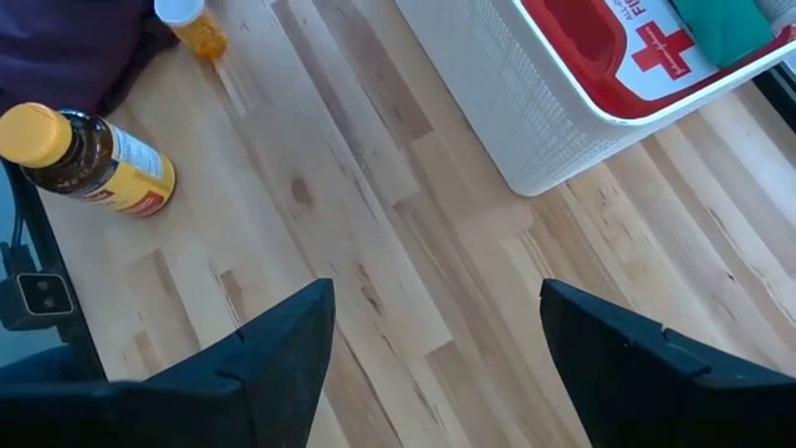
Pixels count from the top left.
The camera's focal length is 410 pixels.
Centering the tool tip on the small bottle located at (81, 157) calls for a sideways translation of 272 mm to the left.
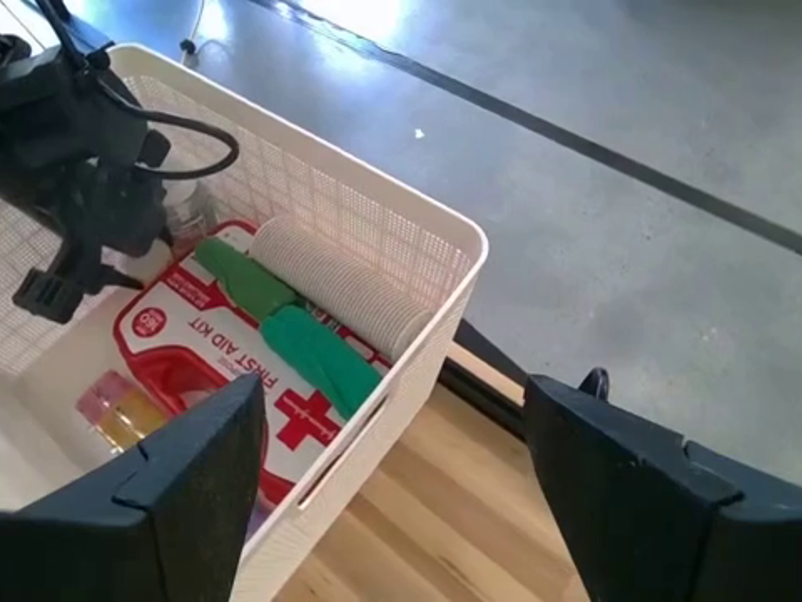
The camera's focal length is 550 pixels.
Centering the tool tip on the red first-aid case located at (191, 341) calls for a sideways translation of 150 mm to the left.
